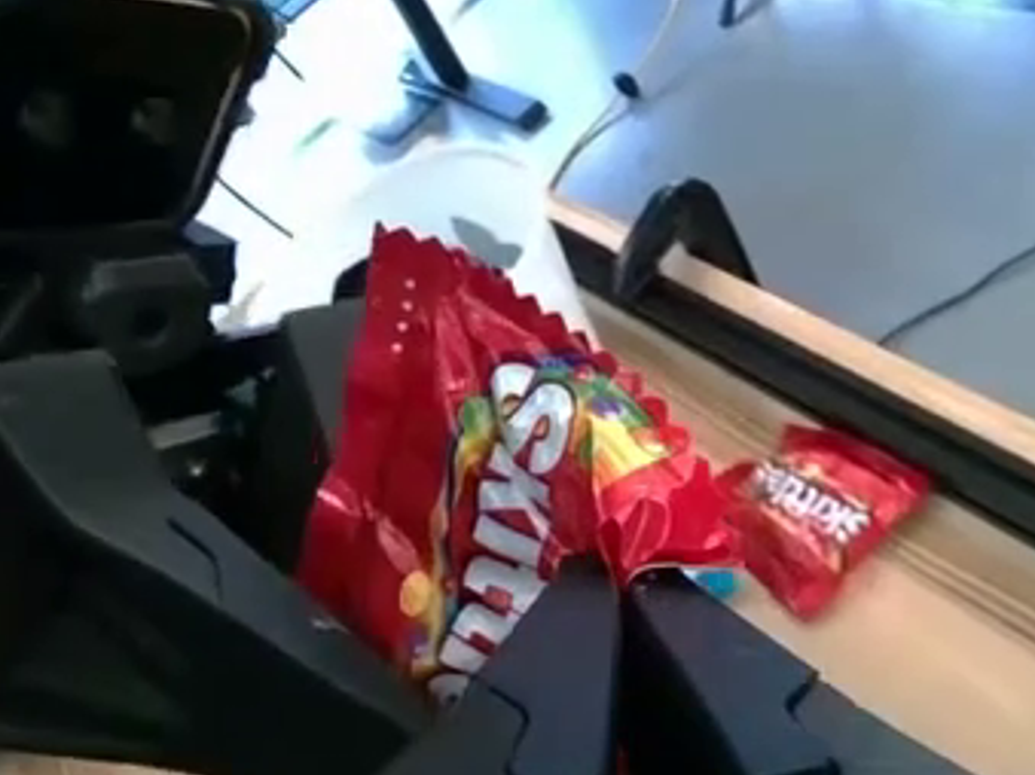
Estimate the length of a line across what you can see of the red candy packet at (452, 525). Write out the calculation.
True size ≈ 4.6 cm
Endpoints: (364, 636), (593, 350)
Size in the image = √((593 - 364)² + (636 - 350)²) = 366 px
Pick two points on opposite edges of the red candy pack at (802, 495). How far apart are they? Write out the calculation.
True size ≈ 5.5 cm
Endpoints: (765, 462), (868, 553)
Size in the image = √((868 - 765)² + (553 - 462)²) = 137 px
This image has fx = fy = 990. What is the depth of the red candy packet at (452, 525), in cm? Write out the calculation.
Distance = focal length × true size / size in the image = 990 × 4.6 / 366 = 12.4 cm
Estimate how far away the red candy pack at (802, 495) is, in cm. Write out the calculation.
Distance = focal length × true size / size in the image = 990 × 5.5 / 137 = 39.7 cm
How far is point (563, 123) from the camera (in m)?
2.330
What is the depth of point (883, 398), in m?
0.394
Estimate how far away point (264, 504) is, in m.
0.170
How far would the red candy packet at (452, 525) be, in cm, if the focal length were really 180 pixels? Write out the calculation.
Distance = focal length × true size / size in the image = 180 × 4.6 / 366 = 2.3 cm
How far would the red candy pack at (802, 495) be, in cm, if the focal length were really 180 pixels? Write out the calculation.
Distance = focal length × true size / size in the image = 180 × 5.5 / 137 = 7.2 cm
